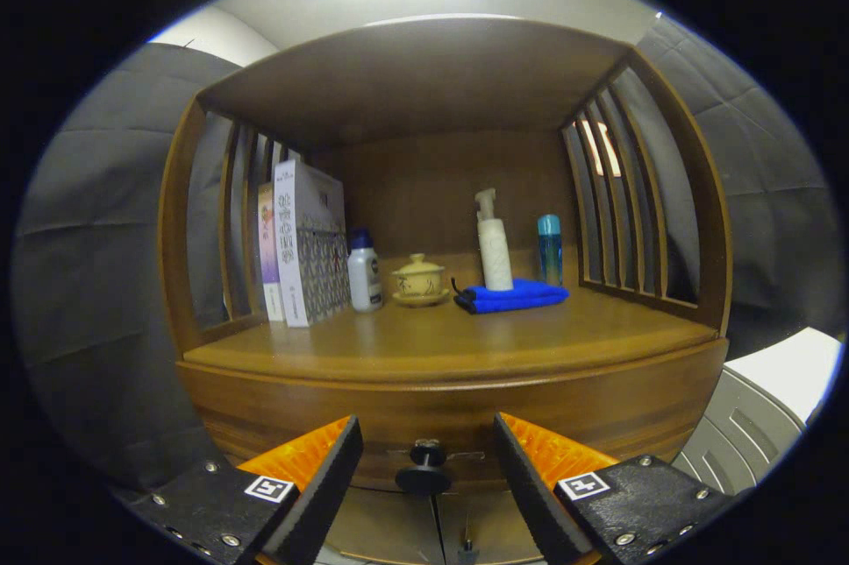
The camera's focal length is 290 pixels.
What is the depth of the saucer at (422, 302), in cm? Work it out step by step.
Actual span ≈ 7.1 cm
Opposite edges: (395, 300), (444, 296)
Span in pixels = √((444 − 395)² + (300 − 296)²) = 49 px
Depth = focal length × actual span ÷ span in pixels = 290 × 7.1 ÷ 49 = 42.0 cm
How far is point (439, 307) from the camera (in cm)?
39.9
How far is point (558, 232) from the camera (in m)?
0.391
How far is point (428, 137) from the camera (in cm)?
47.7
